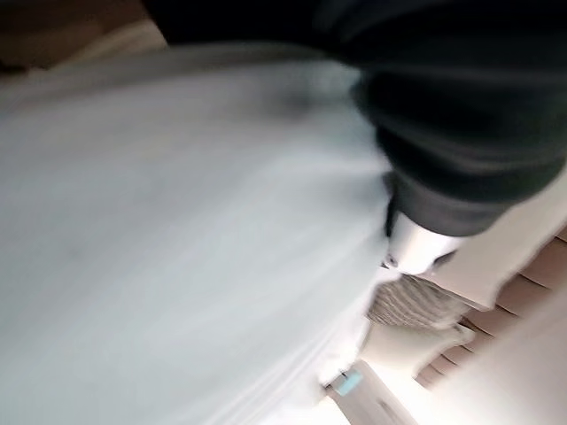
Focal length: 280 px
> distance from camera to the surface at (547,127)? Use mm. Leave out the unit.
62
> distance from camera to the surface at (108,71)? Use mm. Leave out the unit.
66
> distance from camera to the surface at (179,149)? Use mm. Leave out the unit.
75
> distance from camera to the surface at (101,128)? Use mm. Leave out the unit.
66
